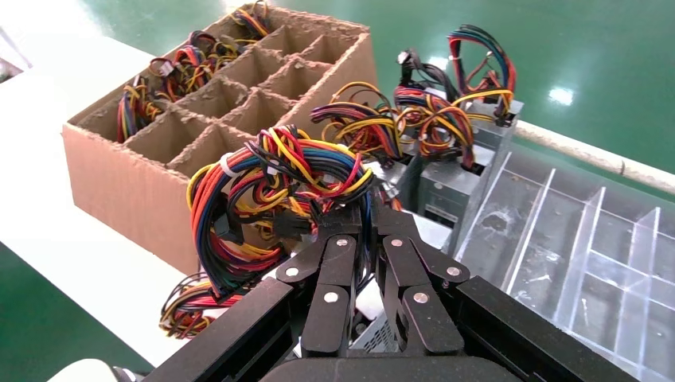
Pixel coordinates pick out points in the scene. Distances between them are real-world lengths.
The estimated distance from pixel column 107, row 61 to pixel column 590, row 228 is 1.247 m.
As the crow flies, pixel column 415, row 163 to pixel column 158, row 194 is 0.331 m.
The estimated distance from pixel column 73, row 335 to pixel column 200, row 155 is 1.380 m.
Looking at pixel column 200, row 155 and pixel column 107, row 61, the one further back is pixel column 107, row 61.
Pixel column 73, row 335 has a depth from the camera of 1.359 m.
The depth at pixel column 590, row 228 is 0.539 m.
